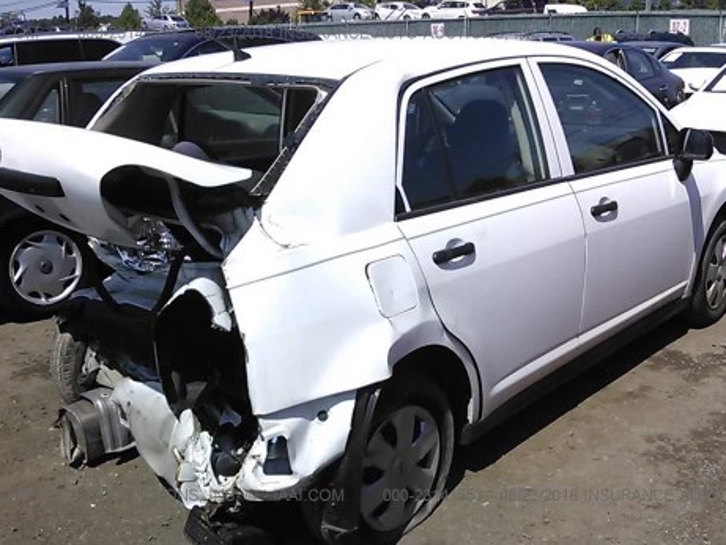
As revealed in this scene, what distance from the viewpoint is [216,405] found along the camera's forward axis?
2.91 m

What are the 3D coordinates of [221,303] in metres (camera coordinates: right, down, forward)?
(-0.47, 0.10, 2.72)

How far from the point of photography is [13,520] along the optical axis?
134 inches

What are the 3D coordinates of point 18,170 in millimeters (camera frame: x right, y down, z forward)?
(-1168, -343, 2821)

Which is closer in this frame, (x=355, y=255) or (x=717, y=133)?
(x=355, y=255)

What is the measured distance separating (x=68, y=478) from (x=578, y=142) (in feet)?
9.24

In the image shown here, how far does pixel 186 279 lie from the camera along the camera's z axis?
119 inches

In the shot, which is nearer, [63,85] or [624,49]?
[63,85]

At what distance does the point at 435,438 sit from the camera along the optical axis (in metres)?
3.26

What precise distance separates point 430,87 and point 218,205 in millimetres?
1013

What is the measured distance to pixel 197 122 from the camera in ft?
13.2

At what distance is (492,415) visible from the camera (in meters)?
3.48

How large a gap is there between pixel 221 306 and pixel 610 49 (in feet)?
41.3

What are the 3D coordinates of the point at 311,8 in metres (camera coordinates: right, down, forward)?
(-4.85, -24.62, 78.28)

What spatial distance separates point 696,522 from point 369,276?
1.73 meters

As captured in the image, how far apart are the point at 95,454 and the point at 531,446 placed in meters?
2.00

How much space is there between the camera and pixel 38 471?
3774mm

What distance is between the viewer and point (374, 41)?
375 cm

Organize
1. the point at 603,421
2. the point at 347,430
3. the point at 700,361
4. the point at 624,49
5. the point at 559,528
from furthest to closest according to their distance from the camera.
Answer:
the point at 624,49 → the point at 700,361 → the point at 603,421 → the point at 559,528 → the point at 347,430

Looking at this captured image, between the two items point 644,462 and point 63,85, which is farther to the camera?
point 63,85

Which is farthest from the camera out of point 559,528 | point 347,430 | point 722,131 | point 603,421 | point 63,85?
point 722,131

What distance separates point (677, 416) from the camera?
4.19 meters

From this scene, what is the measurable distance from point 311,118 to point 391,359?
90cm
